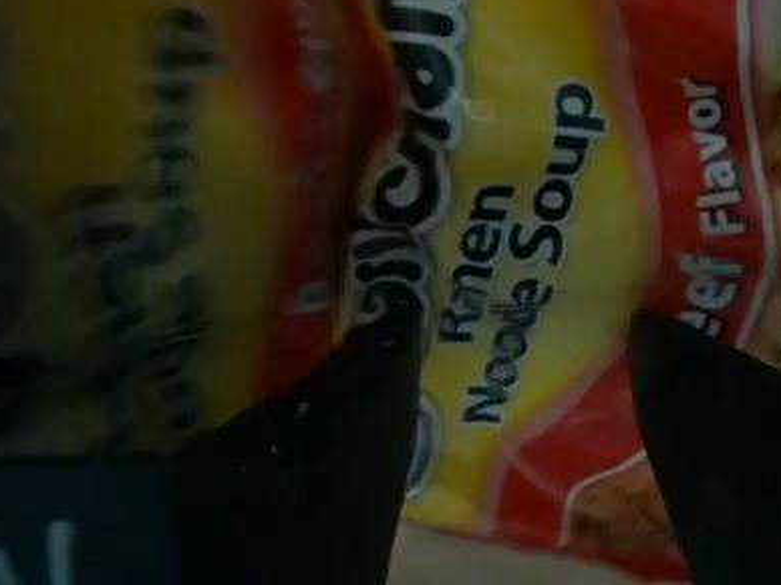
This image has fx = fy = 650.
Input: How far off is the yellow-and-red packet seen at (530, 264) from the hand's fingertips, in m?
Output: 0.015 m
